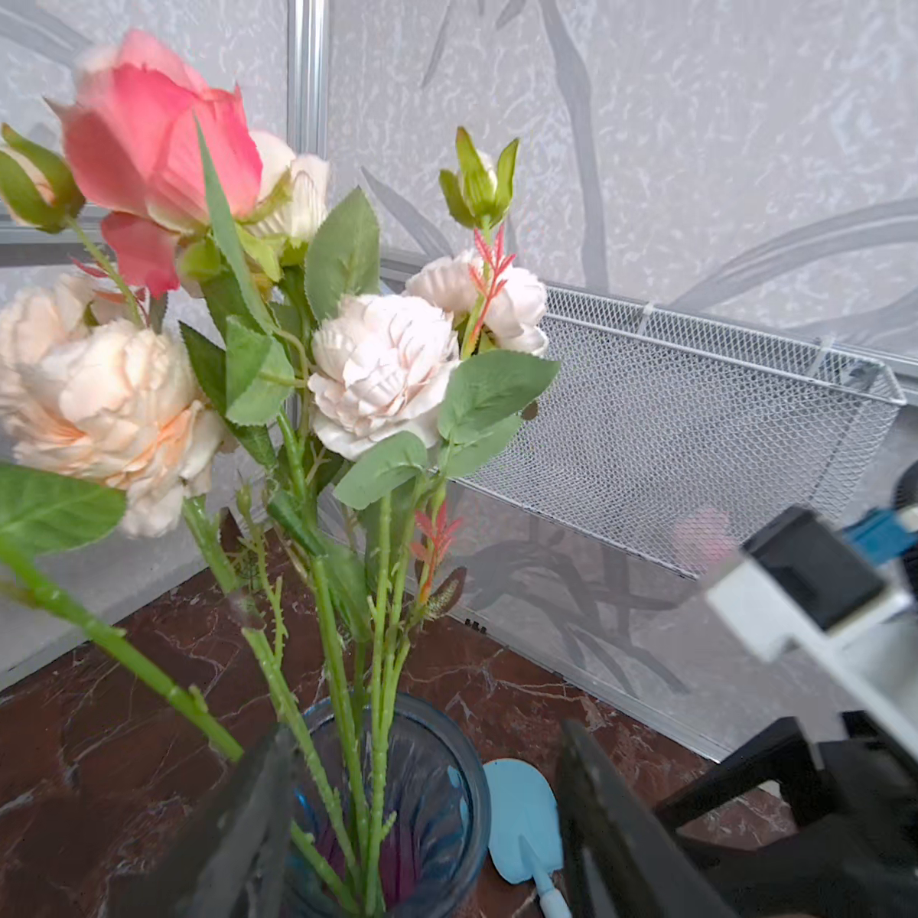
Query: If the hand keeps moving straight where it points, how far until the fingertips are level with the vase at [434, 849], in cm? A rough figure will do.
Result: 7 centimeters.
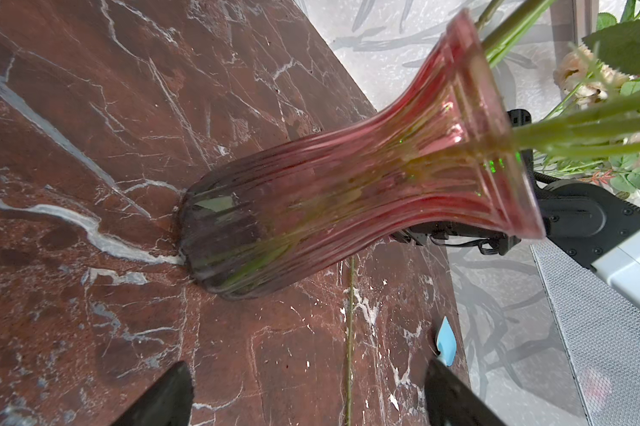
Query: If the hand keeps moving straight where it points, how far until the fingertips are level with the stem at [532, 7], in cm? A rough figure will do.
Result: 4 centimeters.
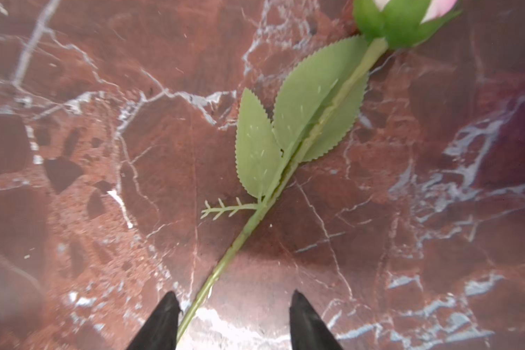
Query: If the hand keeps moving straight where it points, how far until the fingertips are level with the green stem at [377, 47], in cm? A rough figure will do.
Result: 7 centimeters.
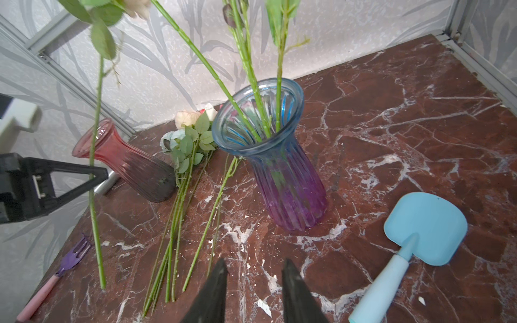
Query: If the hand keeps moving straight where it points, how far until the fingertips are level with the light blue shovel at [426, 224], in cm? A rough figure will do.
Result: 12 centimeters.
